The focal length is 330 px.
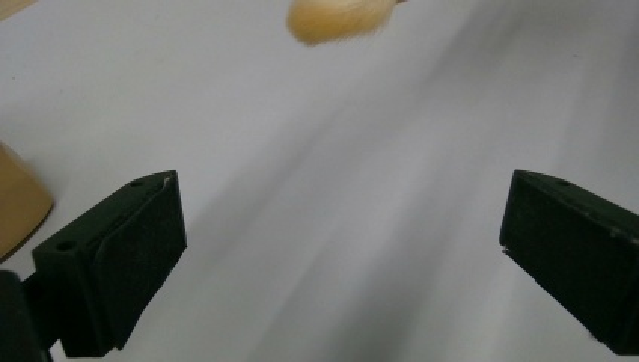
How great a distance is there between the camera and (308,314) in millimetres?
132

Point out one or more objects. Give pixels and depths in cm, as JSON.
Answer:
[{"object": "round wooden cup", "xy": [18, 199], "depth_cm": 14.2}]

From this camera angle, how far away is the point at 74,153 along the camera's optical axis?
17.8 centimetres

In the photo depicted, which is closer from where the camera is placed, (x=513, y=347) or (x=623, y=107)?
(x=513, y=347)

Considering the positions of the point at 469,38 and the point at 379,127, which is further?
the point at 469,38

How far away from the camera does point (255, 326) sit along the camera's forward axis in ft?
0.426

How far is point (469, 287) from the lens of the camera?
136mm

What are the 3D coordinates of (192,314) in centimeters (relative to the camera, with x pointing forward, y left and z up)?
(13.2, 5.1, -5.5)

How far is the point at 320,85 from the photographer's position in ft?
0.661

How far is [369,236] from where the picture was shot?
14.9 centimetres

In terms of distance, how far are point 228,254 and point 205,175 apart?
1.80 inches

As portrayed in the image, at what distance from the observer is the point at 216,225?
15.3cm

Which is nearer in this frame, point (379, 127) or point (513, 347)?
point (513, 347)

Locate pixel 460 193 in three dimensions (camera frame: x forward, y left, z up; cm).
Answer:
(16.0, -7.0, -0.7)

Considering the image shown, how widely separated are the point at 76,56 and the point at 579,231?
285 mm

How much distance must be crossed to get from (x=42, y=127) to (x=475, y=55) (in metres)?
0.270

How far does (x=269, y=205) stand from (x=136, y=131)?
9.3cm

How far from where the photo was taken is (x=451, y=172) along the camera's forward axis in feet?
0.545
